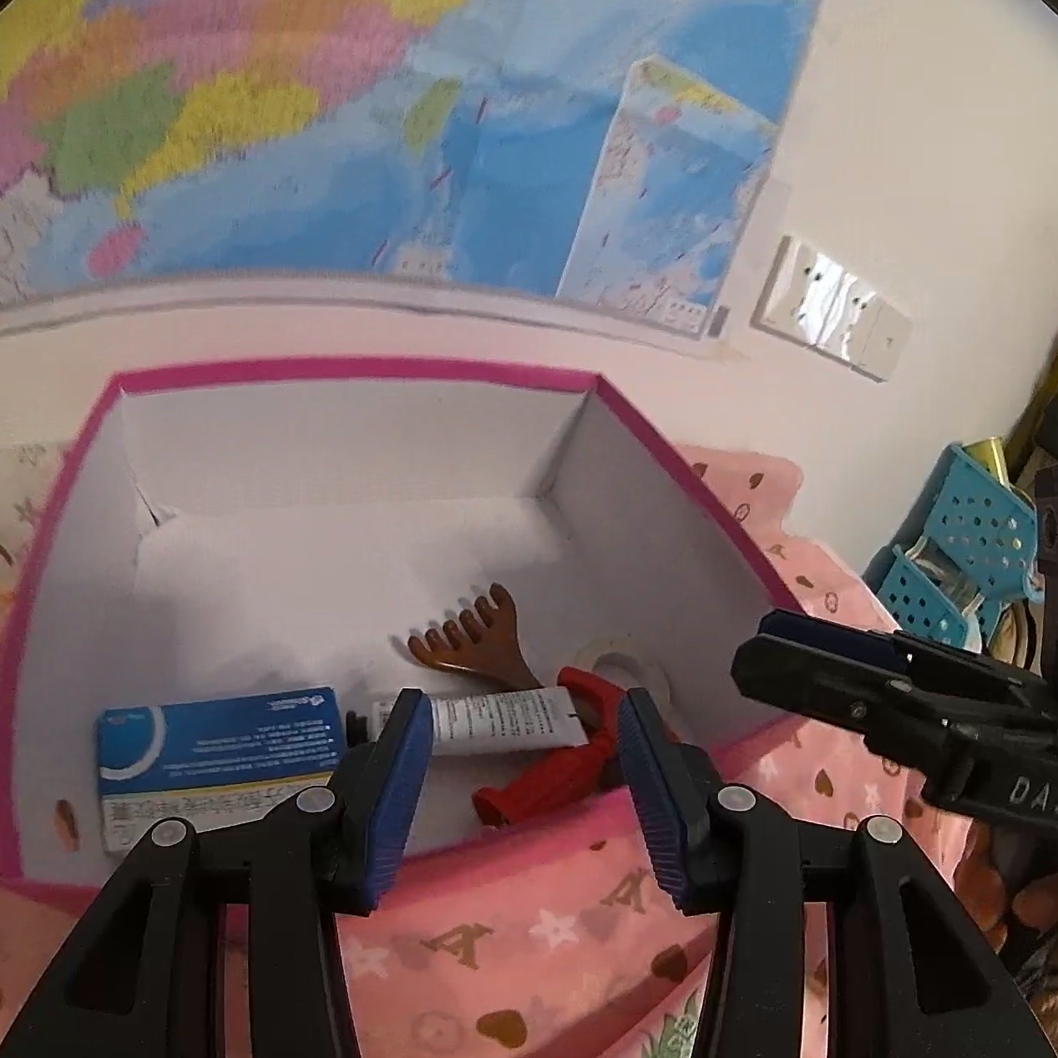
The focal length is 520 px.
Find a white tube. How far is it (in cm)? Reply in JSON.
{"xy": [498, 718], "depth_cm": 20.2}
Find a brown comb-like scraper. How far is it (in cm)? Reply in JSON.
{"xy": [473, 643], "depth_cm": 25.8}
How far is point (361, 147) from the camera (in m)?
0.191
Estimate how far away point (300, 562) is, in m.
0.269
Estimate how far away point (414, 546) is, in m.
0.301
